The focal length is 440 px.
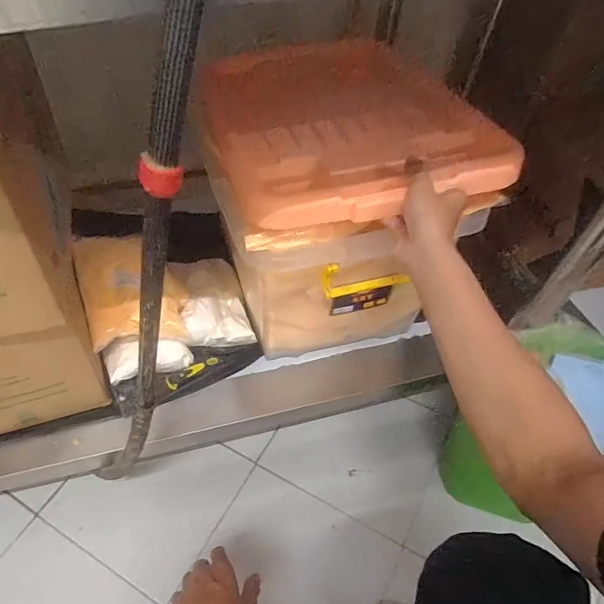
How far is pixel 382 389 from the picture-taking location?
930mm

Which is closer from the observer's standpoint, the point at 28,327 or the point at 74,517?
the point at 28,327

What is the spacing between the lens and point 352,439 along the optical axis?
35.38 inches

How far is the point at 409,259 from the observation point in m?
0.531

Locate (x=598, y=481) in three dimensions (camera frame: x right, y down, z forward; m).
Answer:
(0.234, 0.149, 0.372)

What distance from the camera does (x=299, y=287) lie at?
0.652 meters

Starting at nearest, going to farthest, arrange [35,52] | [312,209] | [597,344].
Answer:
1. [312,209]
2. [35,52]
3. [597,344]

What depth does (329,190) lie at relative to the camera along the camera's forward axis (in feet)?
1.975

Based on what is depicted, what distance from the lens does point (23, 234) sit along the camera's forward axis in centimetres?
42.4

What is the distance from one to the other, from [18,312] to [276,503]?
540 millimetres

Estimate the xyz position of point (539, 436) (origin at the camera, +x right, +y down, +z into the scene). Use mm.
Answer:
(207, 124, 410)

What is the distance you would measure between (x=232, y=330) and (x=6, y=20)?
21.12 inches

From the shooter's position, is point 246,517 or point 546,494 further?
point 246,517

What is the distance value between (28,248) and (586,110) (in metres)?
0.920

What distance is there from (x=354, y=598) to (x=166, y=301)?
0.586 meters

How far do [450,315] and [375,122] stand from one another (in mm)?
358

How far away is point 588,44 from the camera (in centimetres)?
87.8

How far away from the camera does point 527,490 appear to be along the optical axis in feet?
1.313

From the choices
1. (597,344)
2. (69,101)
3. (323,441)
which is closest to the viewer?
(69,101)

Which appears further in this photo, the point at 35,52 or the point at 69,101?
the point at 69,101

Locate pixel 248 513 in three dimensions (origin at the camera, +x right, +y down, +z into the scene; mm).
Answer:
(-98, 384, 737)

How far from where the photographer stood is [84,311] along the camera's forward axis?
2.243 feet

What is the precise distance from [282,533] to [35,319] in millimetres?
539
